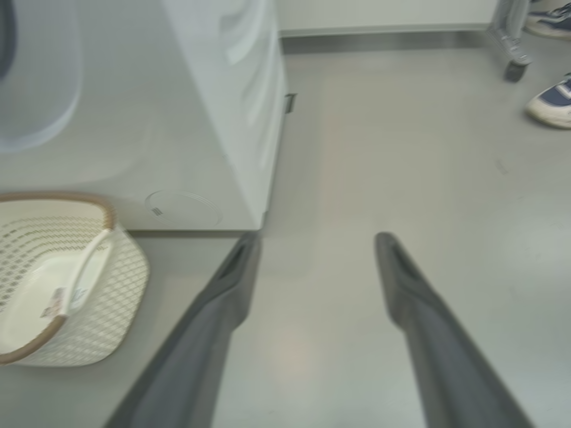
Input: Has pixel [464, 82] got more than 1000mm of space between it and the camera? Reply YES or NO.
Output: NO
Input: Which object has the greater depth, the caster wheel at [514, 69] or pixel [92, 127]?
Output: the caster wheel at [514, 69]
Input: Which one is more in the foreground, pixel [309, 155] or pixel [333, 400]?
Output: pixel [333, 400]
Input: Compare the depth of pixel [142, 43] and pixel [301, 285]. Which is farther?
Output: pixel [301, 285]
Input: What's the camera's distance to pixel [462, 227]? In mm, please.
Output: 485mm
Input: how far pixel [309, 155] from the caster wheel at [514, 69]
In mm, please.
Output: 583mm
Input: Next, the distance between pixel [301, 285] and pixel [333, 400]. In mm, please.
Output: 162mm
